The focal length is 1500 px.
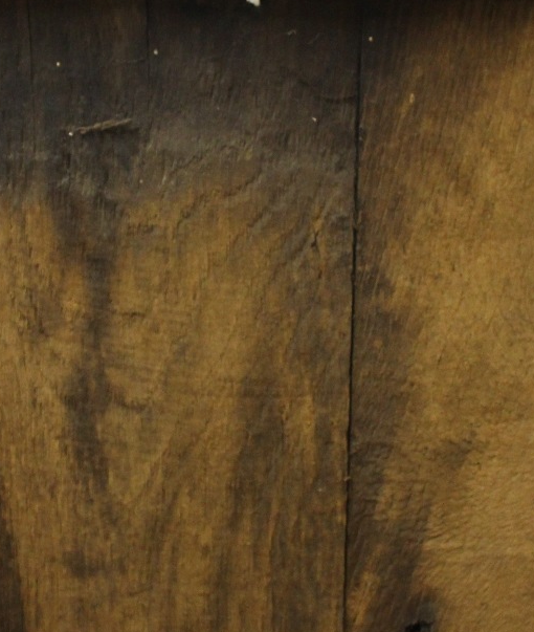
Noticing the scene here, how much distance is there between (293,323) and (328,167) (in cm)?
12

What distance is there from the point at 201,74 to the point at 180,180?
0.26ft

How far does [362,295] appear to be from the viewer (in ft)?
3.69

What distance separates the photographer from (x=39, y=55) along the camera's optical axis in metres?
1.09

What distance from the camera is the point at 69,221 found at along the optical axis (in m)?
1.11

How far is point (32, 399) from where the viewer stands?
113 cm

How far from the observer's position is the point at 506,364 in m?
1.13

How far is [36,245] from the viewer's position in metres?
1.11

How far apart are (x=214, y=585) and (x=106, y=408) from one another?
0.16 m

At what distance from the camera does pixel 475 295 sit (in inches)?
44.3

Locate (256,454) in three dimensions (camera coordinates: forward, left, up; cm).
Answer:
(114, 1, -10)

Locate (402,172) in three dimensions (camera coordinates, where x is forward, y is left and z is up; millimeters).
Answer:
(1111, -101, 106)

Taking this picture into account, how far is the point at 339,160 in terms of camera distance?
3.63 ft

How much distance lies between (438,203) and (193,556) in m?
0.32

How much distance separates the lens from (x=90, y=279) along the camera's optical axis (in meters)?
1.12

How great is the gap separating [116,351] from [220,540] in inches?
6.5

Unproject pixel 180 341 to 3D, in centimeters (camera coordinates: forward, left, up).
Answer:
(112, 6, -2)

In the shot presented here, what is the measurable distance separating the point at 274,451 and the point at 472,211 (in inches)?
9.2
